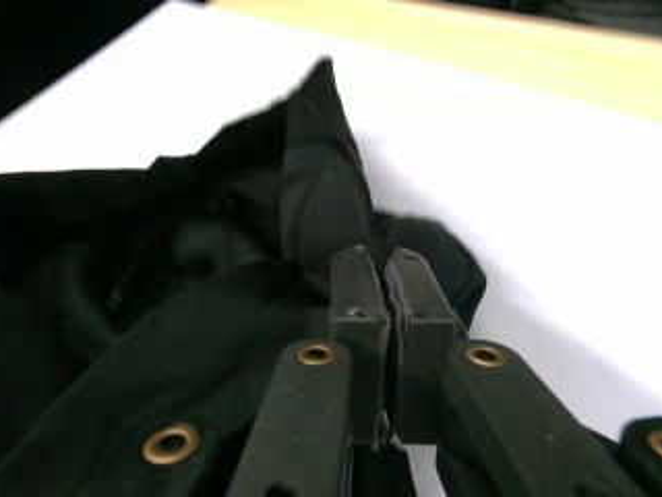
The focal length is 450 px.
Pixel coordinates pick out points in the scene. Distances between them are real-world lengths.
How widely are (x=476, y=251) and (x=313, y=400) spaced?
0.165 metres

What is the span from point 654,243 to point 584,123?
0.257 feet

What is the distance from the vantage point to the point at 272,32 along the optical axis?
381mm

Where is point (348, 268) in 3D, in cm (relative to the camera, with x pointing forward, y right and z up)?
(10.8, 0.4, -0.5)

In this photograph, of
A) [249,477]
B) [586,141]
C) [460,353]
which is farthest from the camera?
[586,141]

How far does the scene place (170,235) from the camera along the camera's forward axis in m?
0.244

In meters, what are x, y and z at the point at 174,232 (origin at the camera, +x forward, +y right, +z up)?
(0.243, -0.085, 0.008)

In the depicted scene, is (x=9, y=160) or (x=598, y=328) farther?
(x=9, y=160)

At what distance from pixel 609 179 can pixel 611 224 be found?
2.7cm

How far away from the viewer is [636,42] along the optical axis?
0.277m

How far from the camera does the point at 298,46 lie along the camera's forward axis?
0.356m

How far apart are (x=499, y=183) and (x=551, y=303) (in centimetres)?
7.0

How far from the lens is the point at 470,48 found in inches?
12.54

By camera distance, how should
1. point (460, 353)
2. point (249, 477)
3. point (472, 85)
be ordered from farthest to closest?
point (472, 85)
point (460, 353)
point (249, 477)

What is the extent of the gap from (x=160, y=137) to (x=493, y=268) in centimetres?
26.1

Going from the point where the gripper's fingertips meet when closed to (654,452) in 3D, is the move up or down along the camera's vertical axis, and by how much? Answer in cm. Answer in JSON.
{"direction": "down", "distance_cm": 1.8}

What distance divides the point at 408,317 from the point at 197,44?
40.6cm

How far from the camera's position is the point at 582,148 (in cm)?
22.6

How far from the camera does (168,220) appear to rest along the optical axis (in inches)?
9.57

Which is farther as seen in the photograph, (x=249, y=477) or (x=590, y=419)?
(x=590, y=419)

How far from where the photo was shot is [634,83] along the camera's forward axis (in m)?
0.260

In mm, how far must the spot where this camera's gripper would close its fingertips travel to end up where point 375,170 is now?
154

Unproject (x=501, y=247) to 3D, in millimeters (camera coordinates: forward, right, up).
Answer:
(208, 79, 0)

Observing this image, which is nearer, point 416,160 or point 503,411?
point 503,411

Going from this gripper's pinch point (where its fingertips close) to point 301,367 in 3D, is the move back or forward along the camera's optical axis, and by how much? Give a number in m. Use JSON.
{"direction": "back", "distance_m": 0.043}

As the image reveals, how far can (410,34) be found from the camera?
349 millimetres

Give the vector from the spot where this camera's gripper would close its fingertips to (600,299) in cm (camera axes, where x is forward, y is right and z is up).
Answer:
(7.0, 10.1, -1.4)
